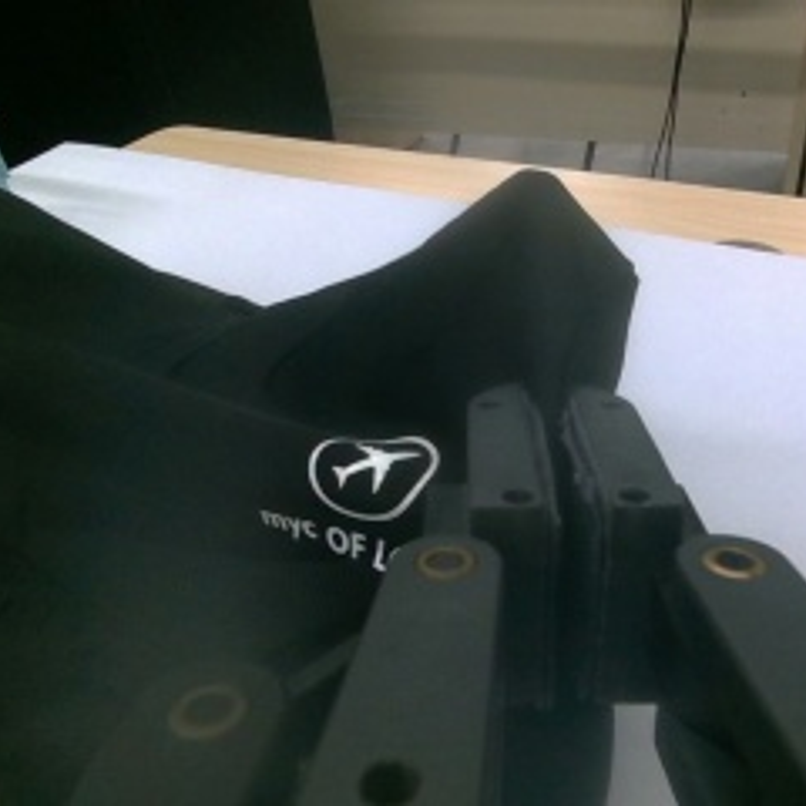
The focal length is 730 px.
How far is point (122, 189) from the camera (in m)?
0.51
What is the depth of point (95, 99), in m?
1.03
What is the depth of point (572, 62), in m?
1.41
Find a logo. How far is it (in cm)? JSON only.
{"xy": [367, 475], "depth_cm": 13.7}
